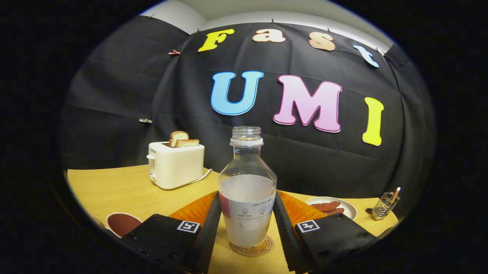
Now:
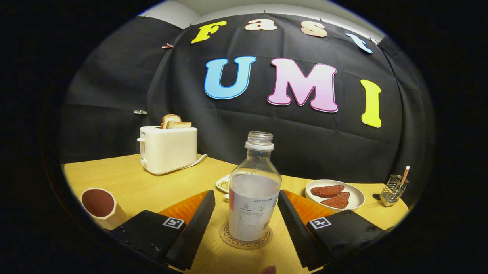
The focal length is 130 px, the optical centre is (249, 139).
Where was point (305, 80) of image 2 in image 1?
[311, 100]
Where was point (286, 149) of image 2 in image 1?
[289, 168]
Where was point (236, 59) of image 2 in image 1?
[243, 74]
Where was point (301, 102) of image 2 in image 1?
[305, 122]
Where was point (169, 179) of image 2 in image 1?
[178, 195]
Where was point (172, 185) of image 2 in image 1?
[182, 201]
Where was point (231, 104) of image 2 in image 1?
[237, 120]
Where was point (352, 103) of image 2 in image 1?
[355, 123]
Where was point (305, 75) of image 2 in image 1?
[311, 93]
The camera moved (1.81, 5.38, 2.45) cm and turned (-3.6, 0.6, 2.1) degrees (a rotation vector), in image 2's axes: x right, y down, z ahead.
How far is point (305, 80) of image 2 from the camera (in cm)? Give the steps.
Match in image 1: (311, 100)
Lens distortion: too large to triangulate
Depth by eye ≈ 51.0 cm
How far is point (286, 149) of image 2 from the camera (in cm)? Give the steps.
Match in image 1: (289, 168)
Lens distortion: too large to triangulate
Depth by eye ≈ 57.2 cm
